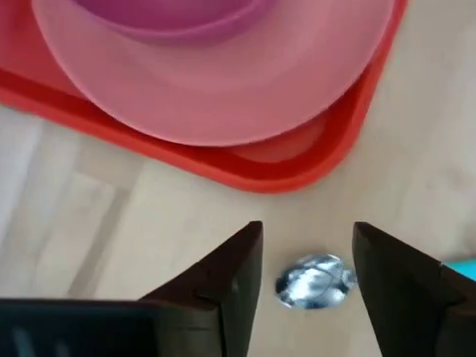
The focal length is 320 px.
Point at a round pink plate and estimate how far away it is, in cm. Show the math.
Pixel: (223, 94)
Endpoints: (66, 72), (360, 72)
Size in the image = 360 - 66 = 294 px
Actual size ≈ 20.1 cm
Depth = focal length · actual size / size in the image = 320 · 20.1 / 294 = 21.9 cm
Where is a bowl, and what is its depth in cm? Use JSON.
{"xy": [156, 21], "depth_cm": 23.7}
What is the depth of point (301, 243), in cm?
23.7
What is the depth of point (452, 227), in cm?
23.7
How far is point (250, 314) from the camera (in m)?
0.086
